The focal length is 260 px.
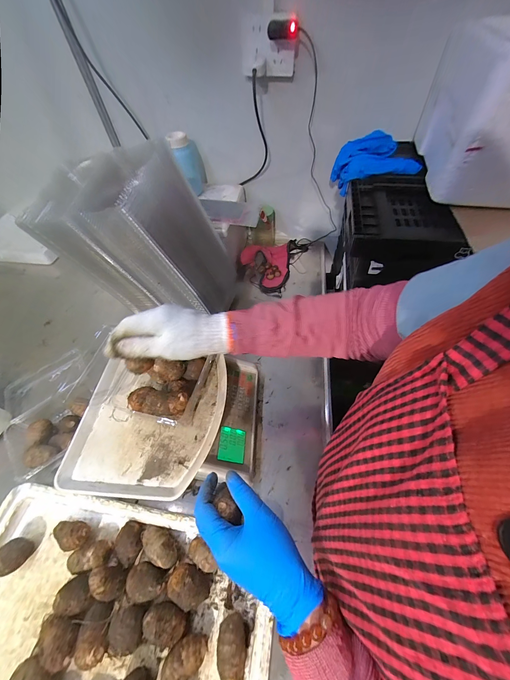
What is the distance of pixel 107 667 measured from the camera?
358 mm

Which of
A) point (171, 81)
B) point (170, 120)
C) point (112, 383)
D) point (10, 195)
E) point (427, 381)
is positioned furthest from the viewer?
point (10, 195)

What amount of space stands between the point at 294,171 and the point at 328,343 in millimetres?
654

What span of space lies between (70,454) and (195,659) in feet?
1.05

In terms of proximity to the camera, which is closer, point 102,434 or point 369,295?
point 369,295

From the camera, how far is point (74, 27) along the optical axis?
0.60 metres

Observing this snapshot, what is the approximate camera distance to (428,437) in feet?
0.62

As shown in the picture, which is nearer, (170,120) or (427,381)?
(427,381)

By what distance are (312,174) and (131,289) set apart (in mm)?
570

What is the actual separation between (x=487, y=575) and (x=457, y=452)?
0.06m

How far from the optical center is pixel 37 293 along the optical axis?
85.7cm

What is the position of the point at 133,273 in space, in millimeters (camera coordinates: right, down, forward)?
(-249, -137, 541)

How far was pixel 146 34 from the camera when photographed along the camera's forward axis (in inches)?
23.34

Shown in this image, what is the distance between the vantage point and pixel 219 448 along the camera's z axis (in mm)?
466

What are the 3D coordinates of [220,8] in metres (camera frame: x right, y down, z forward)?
(-0.065, -0.623, 0.486)

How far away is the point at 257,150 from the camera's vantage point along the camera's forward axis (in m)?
0.70

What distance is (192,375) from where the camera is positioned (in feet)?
1.47

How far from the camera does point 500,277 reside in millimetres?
178

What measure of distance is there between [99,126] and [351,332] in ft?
3.05

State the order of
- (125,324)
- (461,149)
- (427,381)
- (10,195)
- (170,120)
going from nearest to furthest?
(427,381) → (125,324) → (461,149) → (170,120) → (10,195)

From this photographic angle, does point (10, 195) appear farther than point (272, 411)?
Yes

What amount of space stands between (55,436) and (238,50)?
89.7 cm

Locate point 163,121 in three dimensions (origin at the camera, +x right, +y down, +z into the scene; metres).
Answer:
(-0.255, -0.608, 0.726)
